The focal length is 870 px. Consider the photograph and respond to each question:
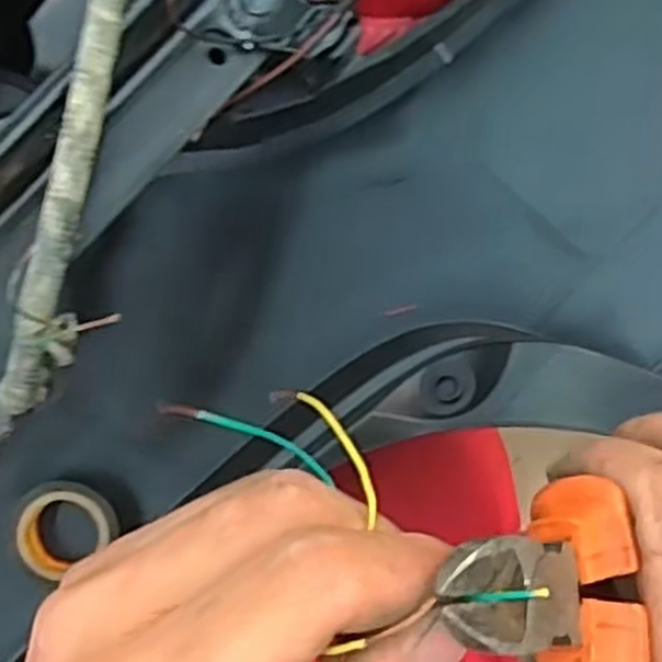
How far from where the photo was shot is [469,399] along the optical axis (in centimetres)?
40.0

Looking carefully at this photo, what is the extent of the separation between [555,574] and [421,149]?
0.30 meters

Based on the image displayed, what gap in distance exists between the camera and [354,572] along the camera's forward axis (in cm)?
16.9

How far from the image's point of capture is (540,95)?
43.5 cm

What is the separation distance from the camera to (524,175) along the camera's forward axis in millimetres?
444

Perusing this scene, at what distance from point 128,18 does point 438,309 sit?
8.26 inches

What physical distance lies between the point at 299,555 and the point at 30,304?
20.0cm

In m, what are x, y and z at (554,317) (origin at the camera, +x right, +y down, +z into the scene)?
(0.116, -0.007, 0.444)

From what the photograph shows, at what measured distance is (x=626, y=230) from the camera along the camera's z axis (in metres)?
0.43

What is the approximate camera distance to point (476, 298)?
18.01 inches

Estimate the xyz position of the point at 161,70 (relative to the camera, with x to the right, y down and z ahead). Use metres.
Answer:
(-0.068, -0.106, 0.370)

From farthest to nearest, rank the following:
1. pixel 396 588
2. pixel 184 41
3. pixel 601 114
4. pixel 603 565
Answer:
pixel 601 114
pixel 184 41
pixel 603 565
pixel 396 588

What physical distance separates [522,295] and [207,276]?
16.6 centimetres

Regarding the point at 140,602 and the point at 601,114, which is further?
the point at 601,114

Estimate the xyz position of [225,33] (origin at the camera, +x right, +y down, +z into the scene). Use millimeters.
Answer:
(-43, -123, 375)

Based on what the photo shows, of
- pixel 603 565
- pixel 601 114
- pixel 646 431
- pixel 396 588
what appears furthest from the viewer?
pixel 601 114

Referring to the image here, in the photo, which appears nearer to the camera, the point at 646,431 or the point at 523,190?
the point at 646,431

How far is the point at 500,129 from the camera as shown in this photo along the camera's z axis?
44.3cm

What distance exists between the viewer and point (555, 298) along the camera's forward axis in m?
0.44

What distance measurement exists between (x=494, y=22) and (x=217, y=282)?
0.633 feet

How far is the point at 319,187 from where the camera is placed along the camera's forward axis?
0.46 metres

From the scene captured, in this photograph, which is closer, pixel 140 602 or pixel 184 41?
pixel 140 602

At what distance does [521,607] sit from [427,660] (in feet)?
0.07
